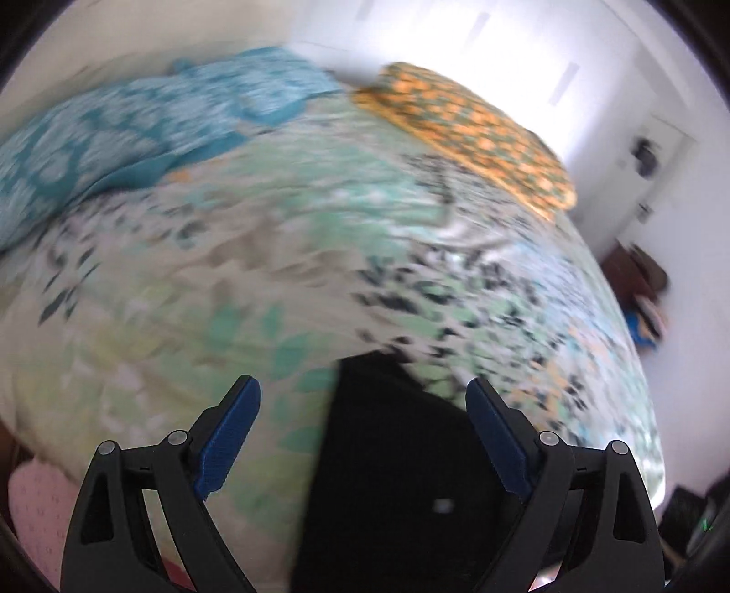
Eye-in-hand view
depth of the spot at pixel (577, 220)
Use a full sentence.

The camera's distance to the spot at pixel (577, 220) comes out to 99 inches.

Estimate how far from the lens the spot at pixel (190, 253) is. Use a full sentence.

The estimated depth of the spot at pixel (190, 253) from the camera is 13 inches.

Estimate depth: the spot at pixel (525, 231). Use a full sentence.

The depth of the spot at pixel (525, 231) is 30 inches.

Range to the spot at pixel (148, 431)? Use a full sentence.

The spot at pixel (148, 431) sits 7 inches from the camera.

Report the depth value at the spot at pixel (294, 510). Use a full sentence.

In this image, the depth of the spot at pixel (294, 510) is roughly 7 inches.

Is the separation between the spot at pixel (219, 371) and the camera under 4.7 inches?

No

